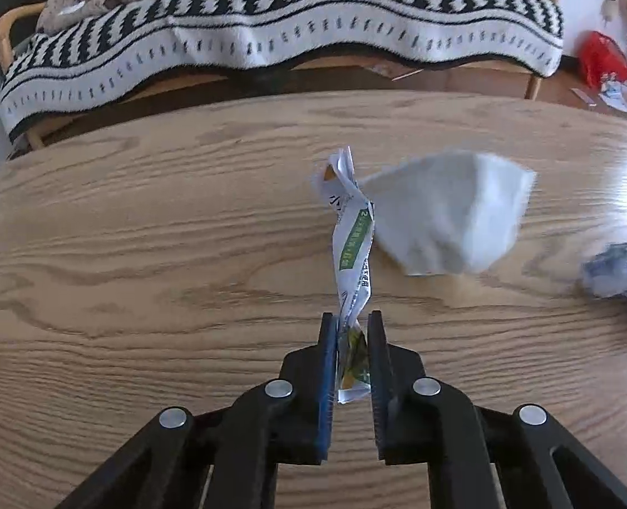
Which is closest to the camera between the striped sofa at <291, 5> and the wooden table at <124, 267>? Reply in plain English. Pretty sure it's the wooden table.
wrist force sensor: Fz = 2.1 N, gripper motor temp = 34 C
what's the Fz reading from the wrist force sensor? The wrist force sensor reads Fz = 2.1 N.
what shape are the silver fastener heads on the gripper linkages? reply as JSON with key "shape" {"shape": "round"}
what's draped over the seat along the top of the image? It's a black and white patterned fabric cover with fringe-like markings.
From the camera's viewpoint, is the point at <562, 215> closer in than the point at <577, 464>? nope
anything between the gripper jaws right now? Yes, the lower end of a twisted, mostly white wrapper with a green label is between the jaws.
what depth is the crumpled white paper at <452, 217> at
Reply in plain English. It's 13.6 centimetres away.
